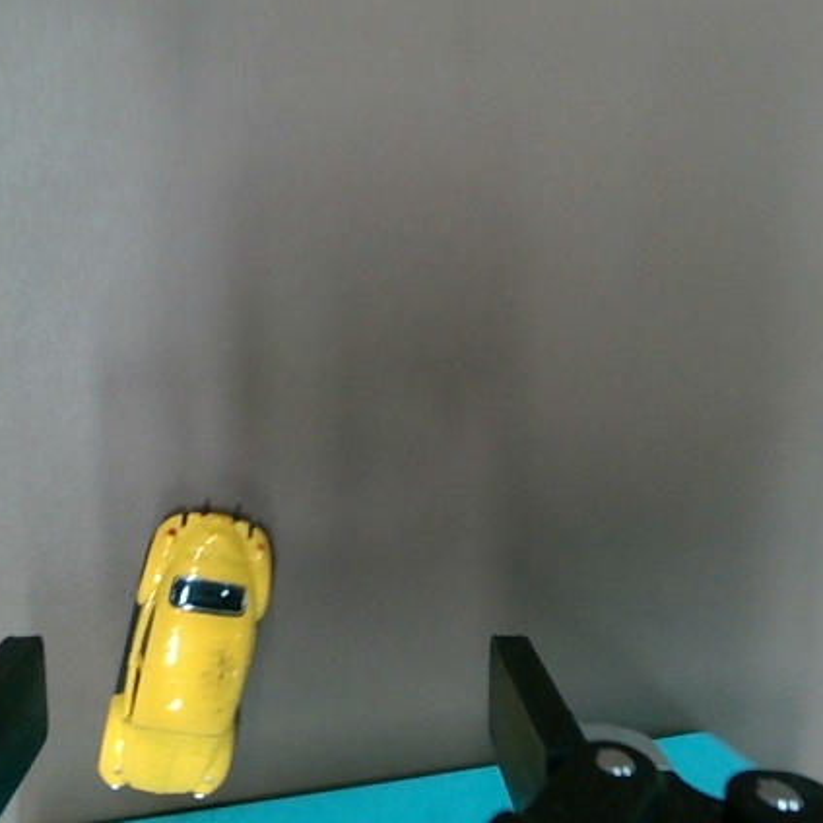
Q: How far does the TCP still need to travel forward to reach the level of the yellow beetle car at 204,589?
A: Close to 91 mm.
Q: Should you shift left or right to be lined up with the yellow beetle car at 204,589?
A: Left, I think.
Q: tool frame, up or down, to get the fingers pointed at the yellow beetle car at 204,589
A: You'd move down.
